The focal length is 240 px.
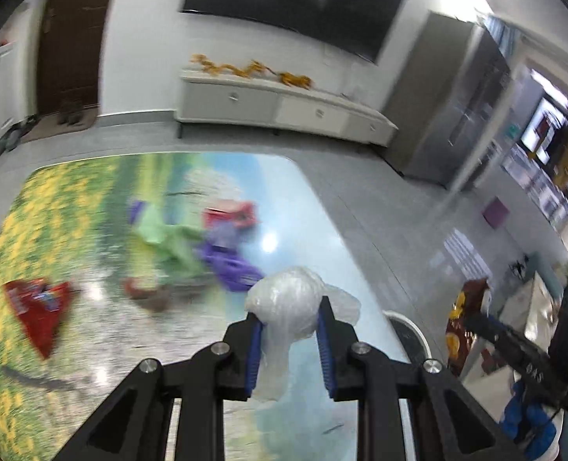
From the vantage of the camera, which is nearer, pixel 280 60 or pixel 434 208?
pixel 280 60

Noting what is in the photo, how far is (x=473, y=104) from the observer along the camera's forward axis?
4.981 feet

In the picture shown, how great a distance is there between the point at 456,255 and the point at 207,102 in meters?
1.962

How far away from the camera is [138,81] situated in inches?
46.04

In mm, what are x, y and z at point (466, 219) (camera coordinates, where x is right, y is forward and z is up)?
(1942, 2014, 137)

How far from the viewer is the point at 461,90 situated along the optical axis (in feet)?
4.486

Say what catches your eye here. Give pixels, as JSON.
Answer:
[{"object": "crumpled clear plastic bag", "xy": [291, 301]}, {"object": "table", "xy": [60, 219]}]

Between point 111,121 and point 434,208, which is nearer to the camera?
point 111,121

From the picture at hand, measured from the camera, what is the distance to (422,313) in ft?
3.068

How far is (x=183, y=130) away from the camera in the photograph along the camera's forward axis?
1419 mm

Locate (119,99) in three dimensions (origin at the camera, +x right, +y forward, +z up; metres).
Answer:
(-1.149, 1.191, 0.927)

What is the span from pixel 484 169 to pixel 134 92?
14.004ft

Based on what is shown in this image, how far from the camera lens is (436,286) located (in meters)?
1.096

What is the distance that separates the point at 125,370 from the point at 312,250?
0.278 m

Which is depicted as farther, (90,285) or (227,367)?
(90,285)

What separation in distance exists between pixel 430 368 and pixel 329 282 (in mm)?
244

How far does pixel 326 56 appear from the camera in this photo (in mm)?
1491

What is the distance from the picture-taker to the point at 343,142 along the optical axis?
2.114m
